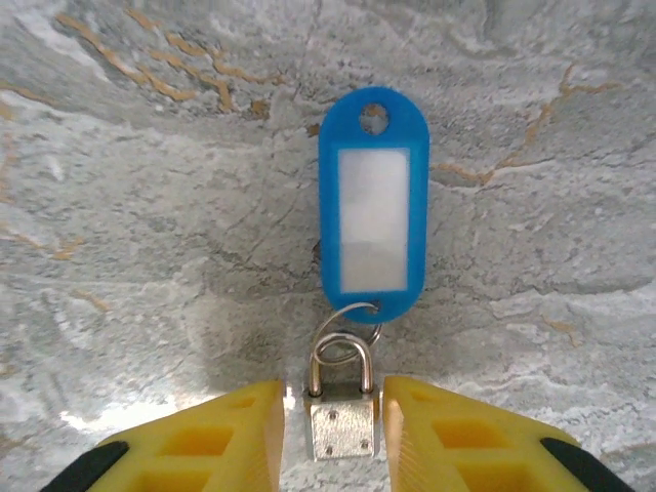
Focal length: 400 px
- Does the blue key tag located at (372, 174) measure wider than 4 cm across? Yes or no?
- no
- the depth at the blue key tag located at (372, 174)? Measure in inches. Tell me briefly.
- From the lens, the blue key tag located at (372, 174) is about 3.3 in away.
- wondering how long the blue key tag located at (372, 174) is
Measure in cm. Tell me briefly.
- The longest side of the blue key tag located at (372, 174) is approximately 5.0 cm.
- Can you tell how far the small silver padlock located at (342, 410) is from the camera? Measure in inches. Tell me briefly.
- The range from the camera to the small silver padlock located at (342, 410) is 3.7 in.
